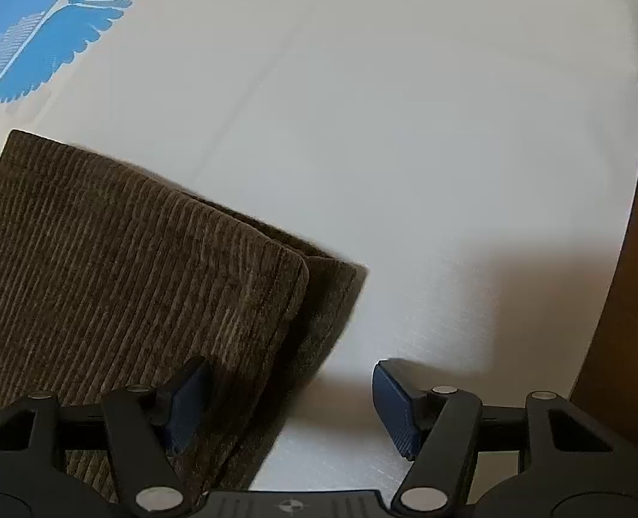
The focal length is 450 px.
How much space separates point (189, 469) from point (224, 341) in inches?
2.14

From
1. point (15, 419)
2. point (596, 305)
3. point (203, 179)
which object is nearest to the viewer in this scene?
point (15, 419)

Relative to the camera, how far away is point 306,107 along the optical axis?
8.26 inches

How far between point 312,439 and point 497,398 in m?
0.070

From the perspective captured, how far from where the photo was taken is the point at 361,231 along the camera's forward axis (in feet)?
0.592

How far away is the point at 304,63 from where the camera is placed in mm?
220

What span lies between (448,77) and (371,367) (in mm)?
136

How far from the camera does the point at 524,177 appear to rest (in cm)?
16.9

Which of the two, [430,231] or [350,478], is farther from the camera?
[430,231]

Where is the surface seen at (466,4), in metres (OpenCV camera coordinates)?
(0.082, -0.138, 0.206)

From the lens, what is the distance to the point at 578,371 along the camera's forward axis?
140 mm

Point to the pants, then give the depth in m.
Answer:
(105, 269), 0.196 m

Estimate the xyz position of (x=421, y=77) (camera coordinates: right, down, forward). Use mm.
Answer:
(49, -87, 198)

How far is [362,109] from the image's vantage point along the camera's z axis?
0.200 meters

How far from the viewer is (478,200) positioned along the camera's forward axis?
0.171 meters

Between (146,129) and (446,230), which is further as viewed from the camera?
(146,129)

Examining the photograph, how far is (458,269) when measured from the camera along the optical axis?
0.165 meters

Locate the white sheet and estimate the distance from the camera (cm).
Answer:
[417,100], 19.4 cm

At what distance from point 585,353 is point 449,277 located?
0.199 feet
